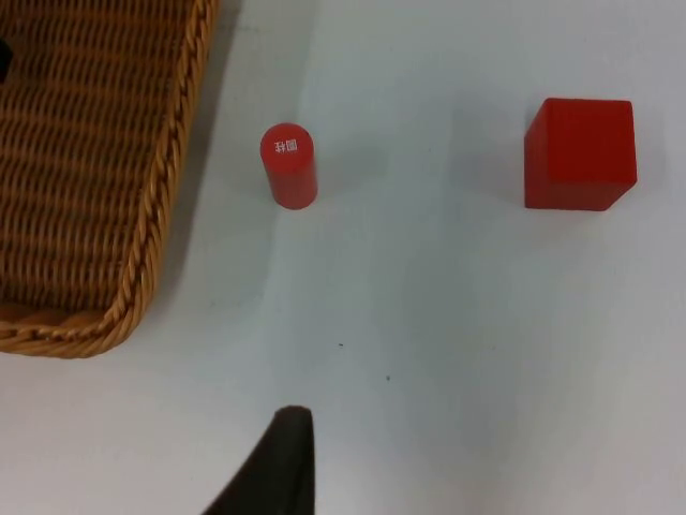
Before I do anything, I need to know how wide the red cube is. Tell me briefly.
Just about 65 millimetres.
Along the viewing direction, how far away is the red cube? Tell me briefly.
Maybe 364 millimetres.
